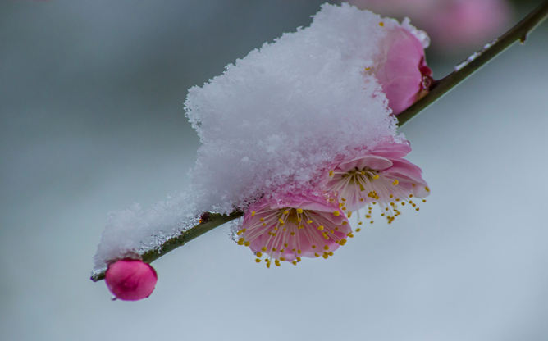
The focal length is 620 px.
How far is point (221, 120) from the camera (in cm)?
12.4
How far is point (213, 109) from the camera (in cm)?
12.4
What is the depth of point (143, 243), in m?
0.117
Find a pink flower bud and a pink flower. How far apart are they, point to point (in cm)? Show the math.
Pink flower bud: at (403, 70), depth ~ 12.2 cm
Pink flower: at (294, 228), depth ~ 13.5 cm
Gap in the image plane ~ 3.8 cm
Depth gap = 13.5 - 12.2 = 1.3 cm
Straight-line distance = sqrt(gap in the image plane**2 + depth gap**2) = sqrt(3.8**2 + 1.3**2) = 4.0 cm
